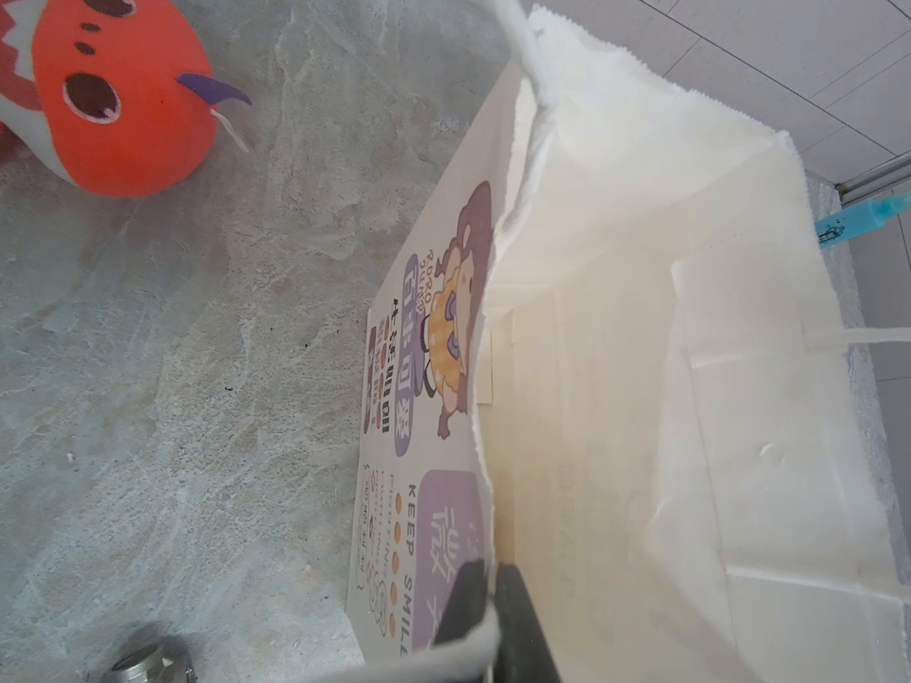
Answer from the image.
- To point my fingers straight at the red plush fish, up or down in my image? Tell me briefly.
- Should be up.
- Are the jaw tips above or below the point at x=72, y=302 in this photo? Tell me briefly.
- The jaw tips appear below the point at x=72, y=302 in the photo.
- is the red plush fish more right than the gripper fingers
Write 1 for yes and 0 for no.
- 0
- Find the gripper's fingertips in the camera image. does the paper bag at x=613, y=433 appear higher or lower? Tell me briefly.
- The paper bag at x=613, y=433 is higher in the camera image.
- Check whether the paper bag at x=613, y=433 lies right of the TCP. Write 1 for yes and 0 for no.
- 1
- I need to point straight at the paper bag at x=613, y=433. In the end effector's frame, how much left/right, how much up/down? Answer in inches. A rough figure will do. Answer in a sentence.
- Move the gripper 3 inches to the right and 3 inches down.
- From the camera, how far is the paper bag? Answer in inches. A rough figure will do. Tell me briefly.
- Roughly 10 inches from the viewpoint.
